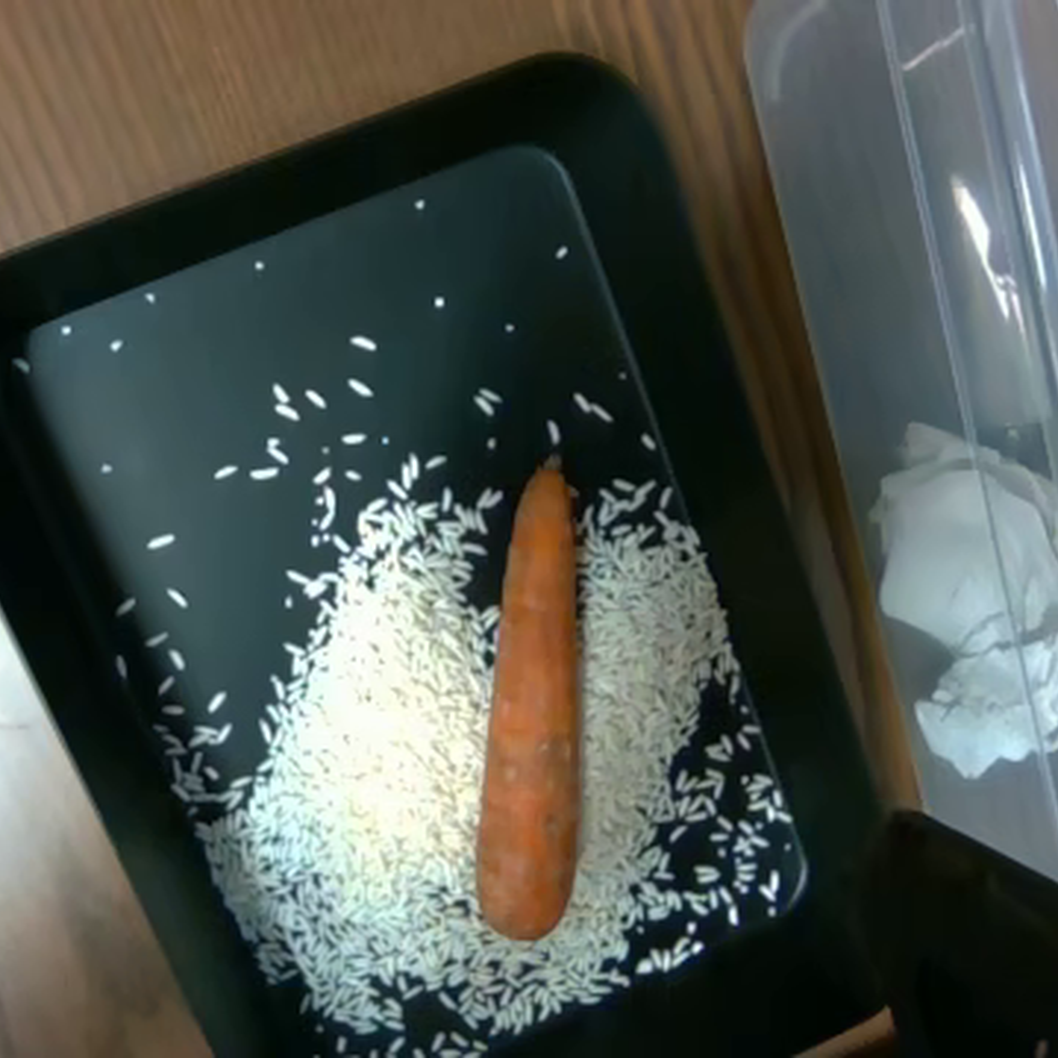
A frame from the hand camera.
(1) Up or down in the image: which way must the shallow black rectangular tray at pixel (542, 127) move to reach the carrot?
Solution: down
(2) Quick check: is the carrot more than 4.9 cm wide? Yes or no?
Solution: no
